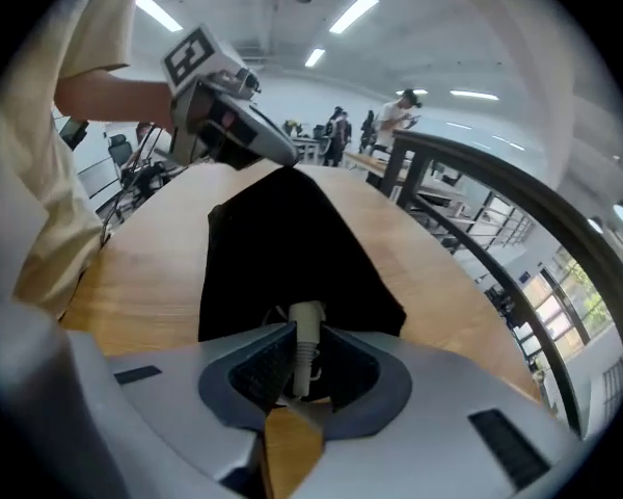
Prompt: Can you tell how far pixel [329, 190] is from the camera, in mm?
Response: 484 mm

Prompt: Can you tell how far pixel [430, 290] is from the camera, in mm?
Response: 223 mm

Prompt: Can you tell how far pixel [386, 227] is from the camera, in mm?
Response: 355 mm

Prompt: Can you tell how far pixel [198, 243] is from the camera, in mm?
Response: 235 mm

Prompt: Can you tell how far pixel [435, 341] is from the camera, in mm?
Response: 159 mm

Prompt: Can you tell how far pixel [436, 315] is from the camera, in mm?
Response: 188 mm

